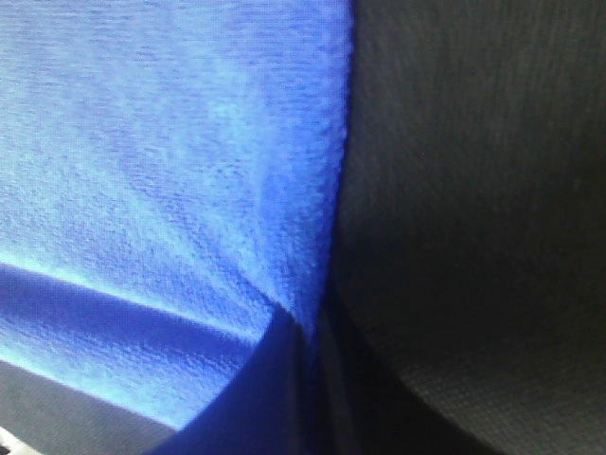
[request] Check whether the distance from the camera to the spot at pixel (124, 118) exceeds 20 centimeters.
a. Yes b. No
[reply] b
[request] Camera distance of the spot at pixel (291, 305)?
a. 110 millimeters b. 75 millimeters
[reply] a
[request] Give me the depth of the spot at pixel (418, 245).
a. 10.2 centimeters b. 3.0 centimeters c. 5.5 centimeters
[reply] a
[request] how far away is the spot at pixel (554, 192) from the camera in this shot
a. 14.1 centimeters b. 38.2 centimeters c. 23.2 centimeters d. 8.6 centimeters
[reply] d
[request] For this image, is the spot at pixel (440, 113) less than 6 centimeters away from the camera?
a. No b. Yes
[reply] a
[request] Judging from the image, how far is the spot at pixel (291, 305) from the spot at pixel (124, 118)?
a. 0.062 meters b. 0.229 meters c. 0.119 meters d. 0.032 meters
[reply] a
